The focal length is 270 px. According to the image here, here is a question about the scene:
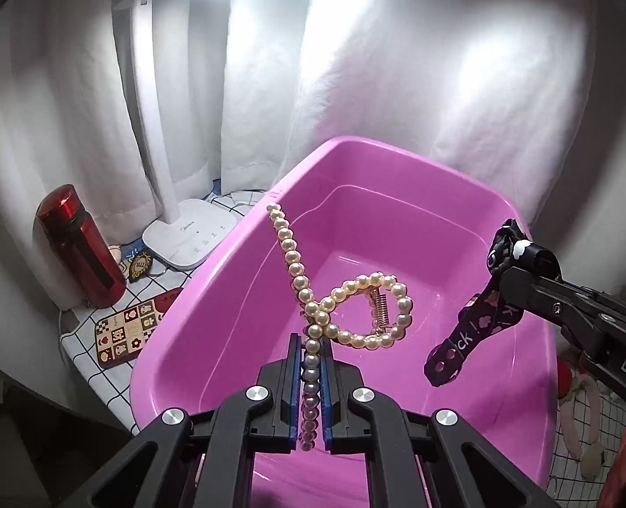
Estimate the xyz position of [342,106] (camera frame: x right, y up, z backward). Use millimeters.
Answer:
(34, 167, -271)

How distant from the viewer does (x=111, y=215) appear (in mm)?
358

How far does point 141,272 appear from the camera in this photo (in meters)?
0.361

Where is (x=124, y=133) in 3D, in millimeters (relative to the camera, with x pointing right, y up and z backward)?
(-258, 172, -277)

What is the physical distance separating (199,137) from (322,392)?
0.480 metres

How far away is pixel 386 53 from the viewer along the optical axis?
0.800 feet

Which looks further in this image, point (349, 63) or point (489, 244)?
point (489, 244)

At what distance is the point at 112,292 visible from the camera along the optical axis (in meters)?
0.310

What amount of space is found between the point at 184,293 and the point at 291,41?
0.391 m

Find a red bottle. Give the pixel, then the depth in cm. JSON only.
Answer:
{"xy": [78, 247], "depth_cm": 23.9}

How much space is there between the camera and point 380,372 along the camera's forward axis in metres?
0.298

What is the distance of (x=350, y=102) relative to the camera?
27.5cm

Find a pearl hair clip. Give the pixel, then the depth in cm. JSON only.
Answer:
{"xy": [356, 307], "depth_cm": 33.8}

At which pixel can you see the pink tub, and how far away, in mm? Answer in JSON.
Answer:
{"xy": [239, 296], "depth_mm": 189}

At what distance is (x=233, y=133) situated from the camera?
402 mm

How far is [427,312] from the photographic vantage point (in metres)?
0.365

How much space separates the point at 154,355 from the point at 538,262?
196mm

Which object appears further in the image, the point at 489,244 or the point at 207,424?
the point at 489,244

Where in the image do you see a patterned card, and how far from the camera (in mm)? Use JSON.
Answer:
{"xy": [131, 331], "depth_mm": 292}

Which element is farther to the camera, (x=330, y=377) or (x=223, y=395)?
(x=223, y=395)

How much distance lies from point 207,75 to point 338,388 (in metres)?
0.497

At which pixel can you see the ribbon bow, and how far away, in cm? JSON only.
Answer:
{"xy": [477, 322], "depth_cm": 13.3}
